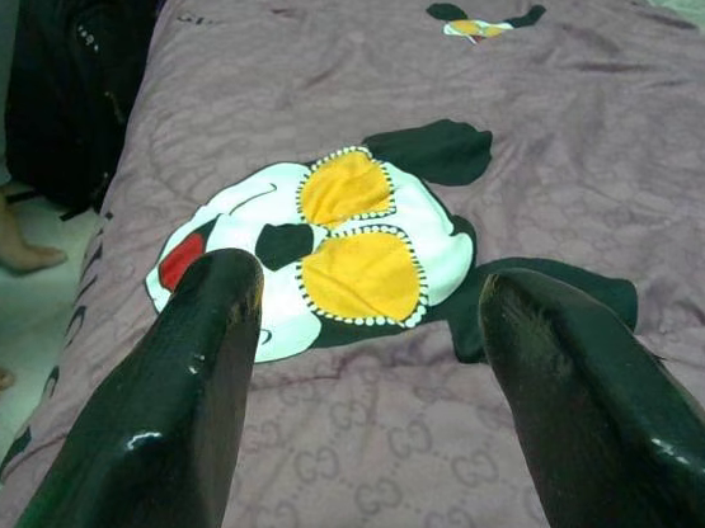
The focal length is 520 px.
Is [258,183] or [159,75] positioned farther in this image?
[159,75]

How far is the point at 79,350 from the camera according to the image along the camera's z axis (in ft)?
0.889

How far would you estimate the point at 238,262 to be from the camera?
95 mm

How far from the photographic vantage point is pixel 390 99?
18.21 inches

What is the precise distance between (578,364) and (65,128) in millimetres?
1021

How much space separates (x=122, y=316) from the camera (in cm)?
27.9

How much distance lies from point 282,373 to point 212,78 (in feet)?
1.233

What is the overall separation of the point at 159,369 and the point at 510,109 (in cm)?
43.7

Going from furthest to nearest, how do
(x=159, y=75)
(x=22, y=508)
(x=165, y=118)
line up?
(x=159, y=75) → (x=165, y=118) → (x=22, y=508)

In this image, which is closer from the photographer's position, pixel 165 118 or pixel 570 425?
pixel 570 425

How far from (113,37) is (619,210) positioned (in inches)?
37.14

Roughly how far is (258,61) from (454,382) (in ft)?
1.409

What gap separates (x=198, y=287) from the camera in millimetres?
81

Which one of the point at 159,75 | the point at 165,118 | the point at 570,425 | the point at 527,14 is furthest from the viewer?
the point at 527,14

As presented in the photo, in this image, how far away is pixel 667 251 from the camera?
29.5cm

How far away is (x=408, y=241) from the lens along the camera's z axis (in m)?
0.306

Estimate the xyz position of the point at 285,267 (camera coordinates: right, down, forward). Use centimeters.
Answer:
(-3.8, 0.2, 29.2)

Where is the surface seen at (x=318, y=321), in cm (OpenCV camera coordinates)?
(-1.7, 2.9, 25.9)

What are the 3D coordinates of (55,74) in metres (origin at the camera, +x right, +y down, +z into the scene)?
(-0.491, -0.314, 0.835)

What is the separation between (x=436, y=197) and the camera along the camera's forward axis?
0.344 m

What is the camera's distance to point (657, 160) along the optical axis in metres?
0.383

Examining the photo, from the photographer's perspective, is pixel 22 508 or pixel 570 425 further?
pixel 22 508

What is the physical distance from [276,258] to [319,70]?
28.4cm
